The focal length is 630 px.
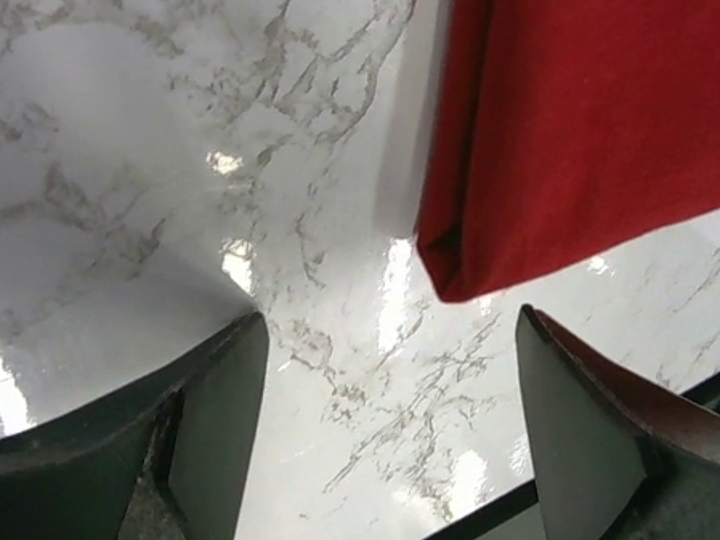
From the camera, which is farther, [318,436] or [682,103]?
[318,436]

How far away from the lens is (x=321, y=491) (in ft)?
0.727

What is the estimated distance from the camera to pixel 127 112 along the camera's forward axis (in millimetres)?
105

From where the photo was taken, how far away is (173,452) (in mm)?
91

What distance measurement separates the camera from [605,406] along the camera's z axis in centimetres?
8.7

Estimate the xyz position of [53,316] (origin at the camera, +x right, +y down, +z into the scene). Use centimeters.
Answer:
(-5.9, 0.9, 12.4)

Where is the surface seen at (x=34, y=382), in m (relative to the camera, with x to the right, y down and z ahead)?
(-0.066, 0.023, 0.131)

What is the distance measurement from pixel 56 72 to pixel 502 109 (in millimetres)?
83

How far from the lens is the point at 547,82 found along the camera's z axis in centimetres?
13.0

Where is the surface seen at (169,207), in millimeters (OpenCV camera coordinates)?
(-36, -12, 121)

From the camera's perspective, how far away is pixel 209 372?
107 mm

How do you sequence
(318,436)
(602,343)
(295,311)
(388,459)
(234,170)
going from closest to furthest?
(234,170)
(295,311)
(318,436)
(388,459)
(602,343)

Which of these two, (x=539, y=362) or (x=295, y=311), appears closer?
(x=539, y=362)

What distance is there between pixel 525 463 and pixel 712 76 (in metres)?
0.213

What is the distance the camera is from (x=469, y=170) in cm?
14.5

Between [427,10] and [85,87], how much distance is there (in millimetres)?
64

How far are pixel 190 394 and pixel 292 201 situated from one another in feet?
0.168

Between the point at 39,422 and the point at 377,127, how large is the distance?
0.314 feet

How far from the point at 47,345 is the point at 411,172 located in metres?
0.085

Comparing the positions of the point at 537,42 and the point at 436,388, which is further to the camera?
the point at 436,388

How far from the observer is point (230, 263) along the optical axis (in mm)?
137

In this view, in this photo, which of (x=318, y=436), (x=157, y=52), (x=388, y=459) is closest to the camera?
(x=157, y=52)

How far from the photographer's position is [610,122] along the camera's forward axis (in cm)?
14.8
